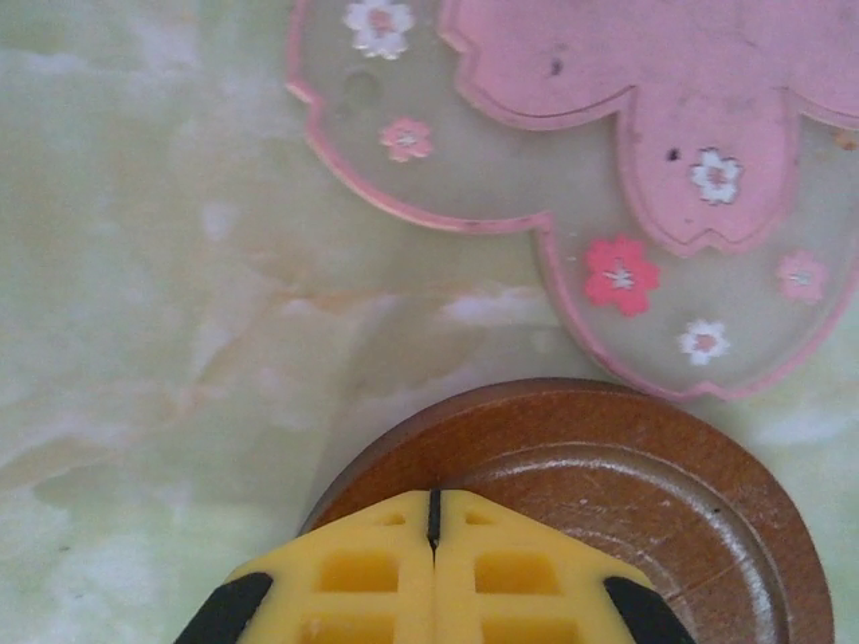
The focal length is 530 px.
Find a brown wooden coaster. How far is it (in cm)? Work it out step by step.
Position in the image: (600, 462)
Endpoints: (384, 435), (817, 561)
Span in the image = √((817 - 384)² + (561 - 435)²) = 451 px
Actual span ≈ 9.1 cm
Depth = focal length · actual span / span in the image = 530 · 9.1 / 451 = 10.7 cm
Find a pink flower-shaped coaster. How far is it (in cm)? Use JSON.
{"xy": [636, 133], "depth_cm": 10.0}
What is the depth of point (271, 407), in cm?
9.9
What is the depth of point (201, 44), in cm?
9.3
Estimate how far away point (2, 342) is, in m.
0.094
